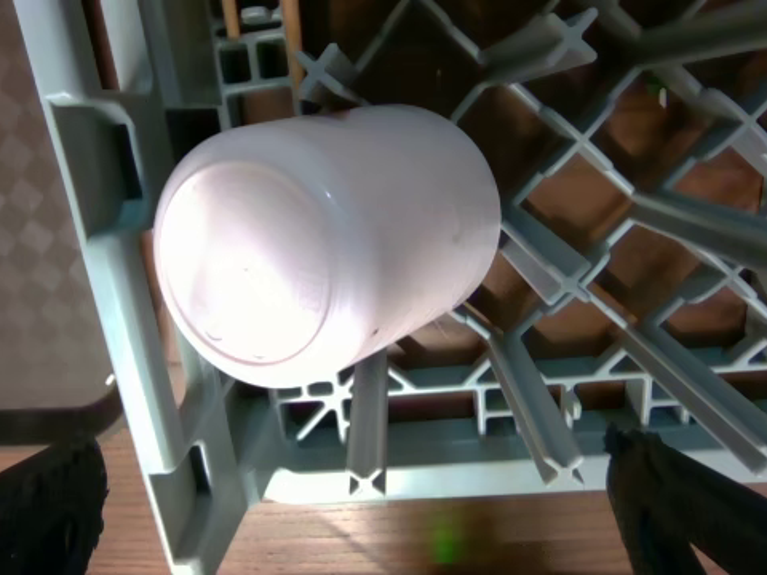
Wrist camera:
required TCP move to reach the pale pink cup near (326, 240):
Left 0.1 inches, up 1.5 inches and forward 0.8 inches
